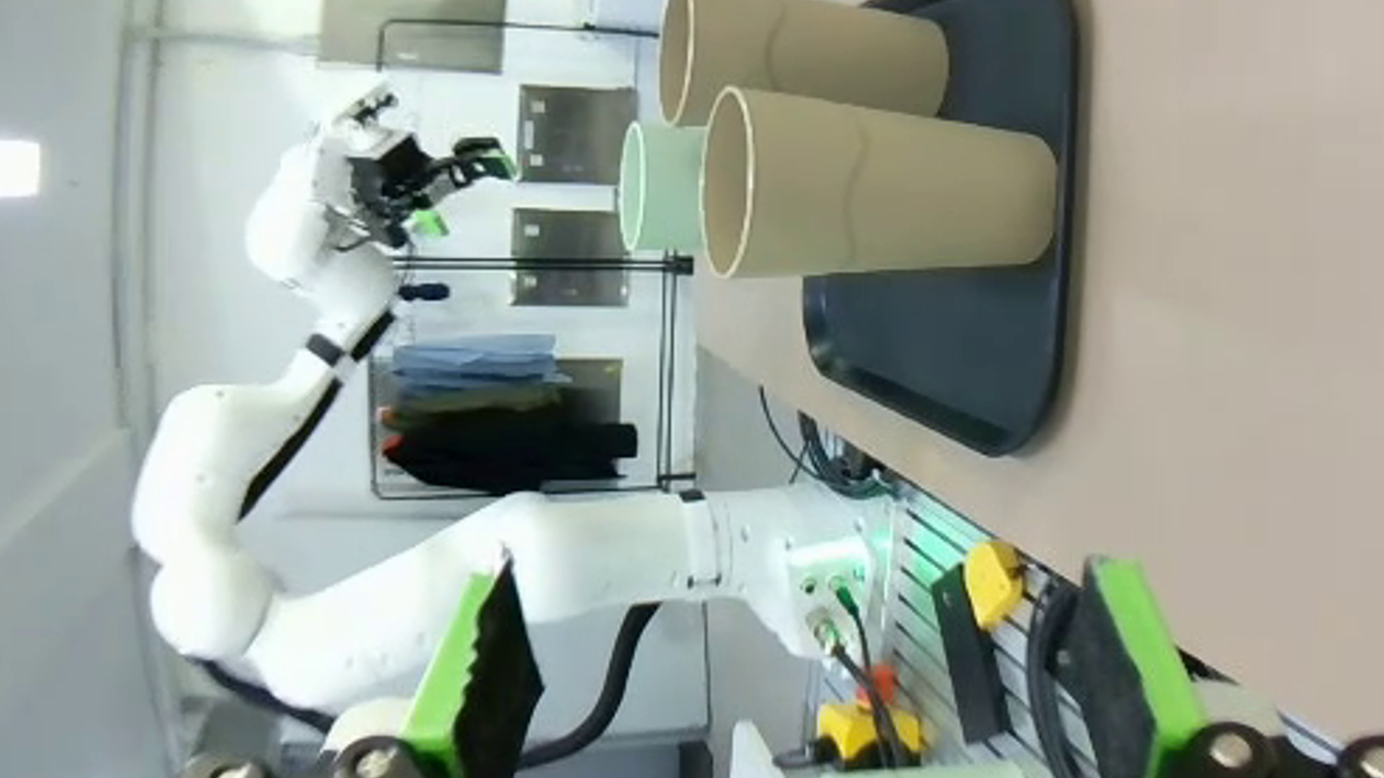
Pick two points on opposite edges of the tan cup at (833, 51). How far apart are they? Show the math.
True size ≈ 17.0 cm
Edge pixels: (661, 51), (947, 51)
Apparent size = 947 - 661 = 286 px
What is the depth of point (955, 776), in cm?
73.1
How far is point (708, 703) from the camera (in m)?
4.94
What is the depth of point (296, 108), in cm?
401.0
